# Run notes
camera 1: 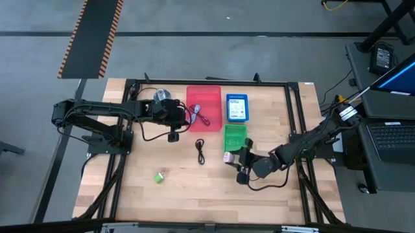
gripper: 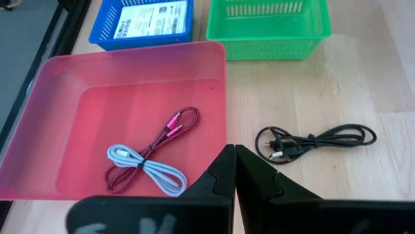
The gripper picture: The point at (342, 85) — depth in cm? 28.0 centimeters
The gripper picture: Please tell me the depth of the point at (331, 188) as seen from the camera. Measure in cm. 23.3 centimeters
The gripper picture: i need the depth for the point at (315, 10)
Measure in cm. 29.3 centimeters
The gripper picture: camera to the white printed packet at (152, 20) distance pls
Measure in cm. 34.0 centimeters
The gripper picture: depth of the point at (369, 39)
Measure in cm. 30.1 centimeters
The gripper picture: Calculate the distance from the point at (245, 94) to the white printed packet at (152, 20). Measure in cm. 19.5 centimeters
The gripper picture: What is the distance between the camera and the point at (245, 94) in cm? 29.6 centimeters
